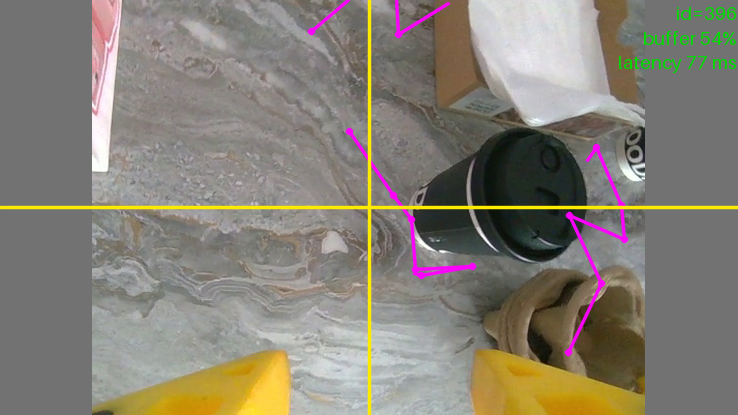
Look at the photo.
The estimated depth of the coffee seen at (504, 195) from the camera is 23.7 cm.
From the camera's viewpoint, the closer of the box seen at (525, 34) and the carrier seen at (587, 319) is the carrier.
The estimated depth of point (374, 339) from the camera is 31.4 cm.
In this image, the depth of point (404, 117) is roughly 36.1 cm.
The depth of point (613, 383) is 30.1 cm.
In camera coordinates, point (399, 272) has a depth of 33.3 cm.
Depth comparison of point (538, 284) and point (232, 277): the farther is point (538, 284).
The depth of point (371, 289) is 32.1 cm.
